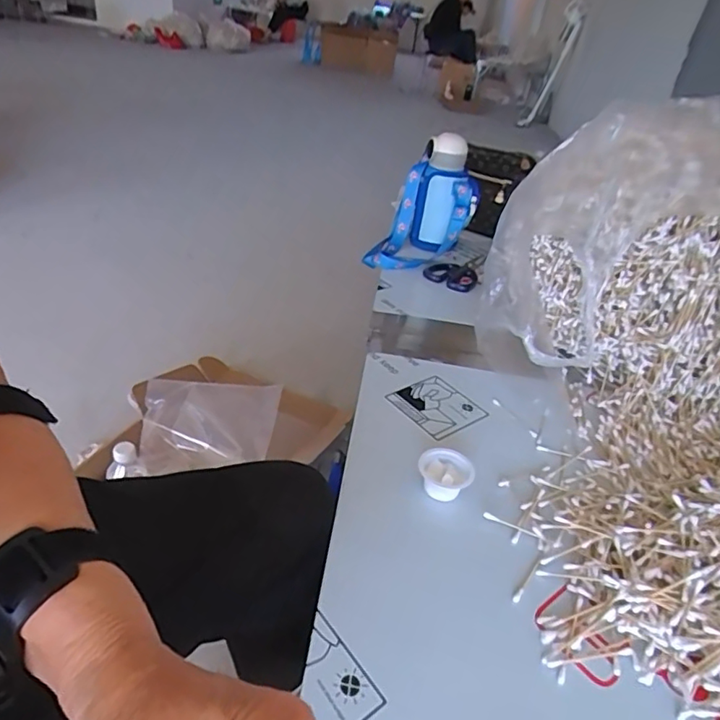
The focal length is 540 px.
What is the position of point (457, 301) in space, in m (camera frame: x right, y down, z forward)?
(0.162, -0.096, 0.895)

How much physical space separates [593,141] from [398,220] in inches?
16.08

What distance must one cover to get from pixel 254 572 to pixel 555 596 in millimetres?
254

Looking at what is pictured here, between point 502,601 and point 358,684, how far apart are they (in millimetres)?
140

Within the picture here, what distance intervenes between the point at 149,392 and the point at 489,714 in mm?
912

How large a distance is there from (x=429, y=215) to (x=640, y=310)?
469 millimetres

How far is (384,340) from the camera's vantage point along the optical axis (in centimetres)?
78.2

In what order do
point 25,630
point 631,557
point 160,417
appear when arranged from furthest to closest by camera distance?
point 160,417 → point 631,557 → point 25,630

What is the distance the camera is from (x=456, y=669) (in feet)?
1.325

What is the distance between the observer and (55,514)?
26.0 centimetres

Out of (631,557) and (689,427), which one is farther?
(689,427)

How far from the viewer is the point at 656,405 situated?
666 mm

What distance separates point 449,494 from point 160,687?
35.9cm

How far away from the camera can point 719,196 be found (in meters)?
0.621

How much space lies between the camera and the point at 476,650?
41.6 cm

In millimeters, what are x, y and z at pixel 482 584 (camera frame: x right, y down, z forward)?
(104, 190, 458)

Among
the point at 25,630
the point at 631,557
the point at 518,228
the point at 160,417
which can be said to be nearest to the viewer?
the point at 25,630

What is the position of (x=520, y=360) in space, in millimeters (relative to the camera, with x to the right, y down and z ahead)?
(215, 0, 724)

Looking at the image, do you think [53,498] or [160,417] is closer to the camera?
[53,498]

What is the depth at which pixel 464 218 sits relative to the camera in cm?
101.2

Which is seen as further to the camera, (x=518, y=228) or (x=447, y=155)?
(x=447, y=155)

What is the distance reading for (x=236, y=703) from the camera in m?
0.194

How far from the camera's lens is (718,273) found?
63.8 centimetres
